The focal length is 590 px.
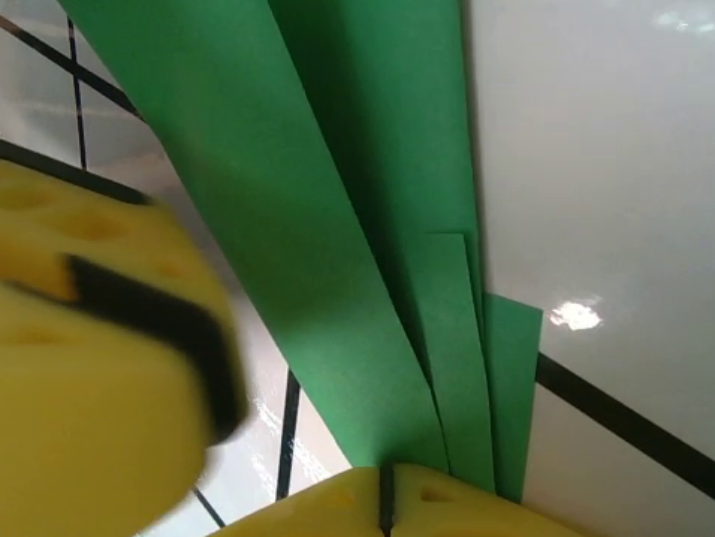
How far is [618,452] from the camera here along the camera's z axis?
6.4 cm

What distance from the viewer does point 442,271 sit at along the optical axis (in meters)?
0.072

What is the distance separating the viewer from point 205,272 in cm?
7.5

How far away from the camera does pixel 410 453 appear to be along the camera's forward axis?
0.283ft

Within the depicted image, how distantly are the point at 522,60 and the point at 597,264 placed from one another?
2.3cm

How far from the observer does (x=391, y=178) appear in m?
0.072

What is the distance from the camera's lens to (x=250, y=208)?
0.081m

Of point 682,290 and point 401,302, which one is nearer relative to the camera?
point 682,290

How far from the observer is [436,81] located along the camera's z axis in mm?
65

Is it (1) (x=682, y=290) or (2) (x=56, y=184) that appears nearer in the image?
(1) (x=682, y=290)

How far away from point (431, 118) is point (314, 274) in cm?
2.7

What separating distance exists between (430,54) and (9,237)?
0.053 meters

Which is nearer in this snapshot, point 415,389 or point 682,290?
point 682,290

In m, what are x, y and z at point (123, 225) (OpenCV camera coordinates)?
(-0.032, -0.006, 0.082)

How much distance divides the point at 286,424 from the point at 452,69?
0.259 ft

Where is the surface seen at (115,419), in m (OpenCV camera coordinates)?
(-0.021, 0.013, 0.052)

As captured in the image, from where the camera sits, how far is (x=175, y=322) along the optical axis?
6.5 centimetres

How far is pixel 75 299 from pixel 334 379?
3.7 cm

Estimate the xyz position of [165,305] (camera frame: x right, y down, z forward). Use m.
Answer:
(-0.021, 0.004, 0.065)

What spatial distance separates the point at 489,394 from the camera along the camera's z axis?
0.247 feet
